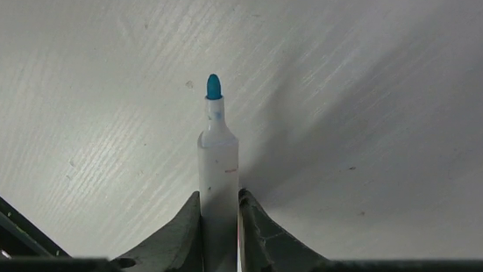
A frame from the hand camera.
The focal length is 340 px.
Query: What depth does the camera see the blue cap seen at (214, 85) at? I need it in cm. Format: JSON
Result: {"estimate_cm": 9.7}
